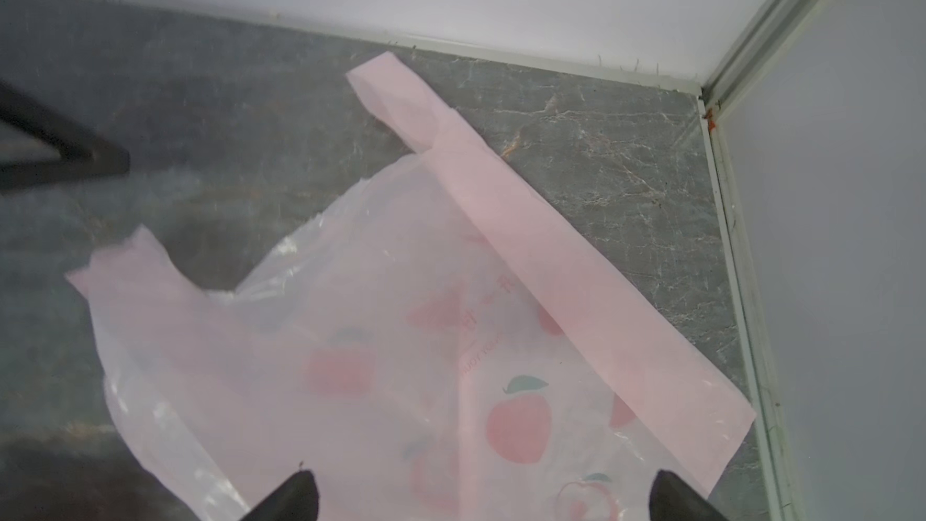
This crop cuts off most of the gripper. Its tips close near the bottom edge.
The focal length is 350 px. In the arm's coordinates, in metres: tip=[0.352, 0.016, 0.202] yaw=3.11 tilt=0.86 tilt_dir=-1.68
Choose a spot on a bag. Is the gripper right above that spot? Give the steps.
Bag: pixel (410, 369)
Spot straight below the gripper: (459, 469)
Gap right in the picture ≈ -0.042 m
Gap up in the picture ≈ 0.069 m
Picture right, in the arm's axes = (cos(yaw), sin(yaw)) = (cos(3.11), sin(3.11)) = (-1.000, 0.032)
Picture up, in the arm's axes = (-sin(yaw), cos(yaw)) = (-0.032, -1.000)
Move = gap right × picture right + gap up × picture up = -0.042 × (-1.000, 0.032) + 0.069 × (-0.032, -1.000) = (0.040, -0.070) m
Target = tip + move = (0.352, 0.016) + (0.040, -0.070) = (0.392, -0.054) m
Distance to move = √(0.040² + (-0.070)²) = 0.081 m
Lined up (within 0.02 m)? 0.081 ≥ 0.02, so no
